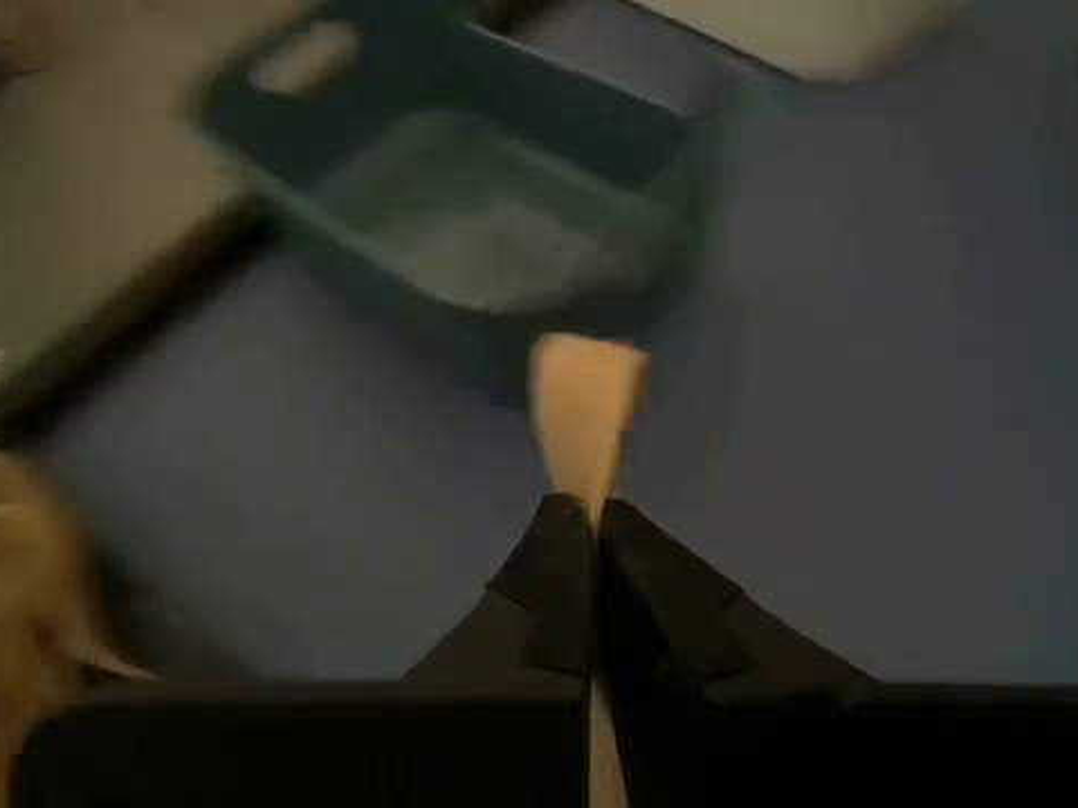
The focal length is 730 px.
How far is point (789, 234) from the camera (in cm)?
31.6
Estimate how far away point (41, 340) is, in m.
0.324
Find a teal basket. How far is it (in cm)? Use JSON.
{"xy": [488, 187], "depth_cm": 35.5}
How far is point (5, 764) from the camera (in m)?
0.222
